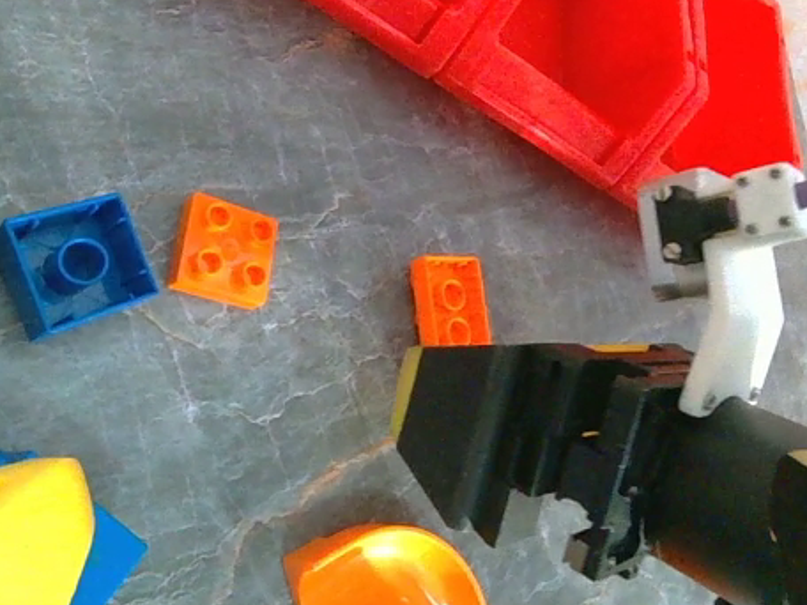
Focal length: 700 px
From the camera's view, can you rule out the orange brick located at (x=225, y=248) being to the left of the blue brick located at (x=73, y=266)?
Answer:
yes
If you traced a finger across the picture starting from its right side, would it hit the blue brick located at (x=73, y=266) after the orange brick located at (x=225, y=248)?
Answer:
yes
